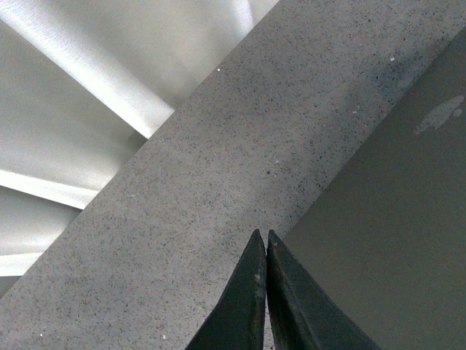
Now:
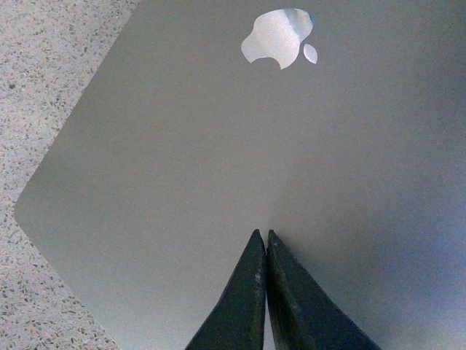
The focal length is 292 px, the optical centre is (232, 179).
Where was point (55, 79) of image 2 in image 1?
[298, 173]
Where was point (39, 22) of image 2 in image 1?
[290, 134]
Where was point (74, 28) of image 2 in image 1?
[314, 142]
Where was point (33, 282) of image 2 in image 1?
hidden
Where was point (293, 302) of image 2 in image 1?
on the gripper
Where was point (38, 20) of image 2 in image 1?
[289, 133]
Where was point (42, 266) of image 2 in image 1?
hidden
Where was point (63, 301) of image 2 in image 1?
hidden
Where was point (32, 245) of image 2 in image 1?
hidden
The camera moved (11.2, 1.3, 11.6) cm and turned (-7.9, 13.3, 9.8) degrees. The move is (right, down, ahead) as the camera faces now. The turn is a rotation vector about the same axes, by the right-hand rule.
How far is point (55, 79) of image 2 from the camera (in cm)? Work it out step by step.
In image 1: (298, 173)
Lens distortion: small
With the camera's turn undone = (298, 173) rotated by (7.9, -13.3, -9.8) degrees = (224, 128)
Disparity in x = 224 - 55 = 169 px
Pixels from centre = 224 - 232 = -8 px
Depth = (focal length * move right - pixels from centre * move ahead) / disparity = (292 * 11.2 - (-8) * 11.6) / 169 = (3270.4 - (-92.8)) / 169 = 3363.2 / 169 = 19.9 cm
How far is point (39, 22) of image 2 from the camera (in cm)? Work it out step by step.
In image 1: (290, 134)
Lens distortion: small
With the camera's turn undone = (290, 134) rotated by (7.9, -13.3, -9.8) degrees = (210, 89)
Disparity in x = 210 - 39 = 171 px
Pixels from centre = 210 - 232 = -22 px
Depth = (focal length * move right - pixels from centre * move ahead) / disparity = (292 * 11.2 - (-22) * 11.6) / 171 = (3270.4 - (-255.2)) / 171 = 3525.6 / 171 = 20.6 cm
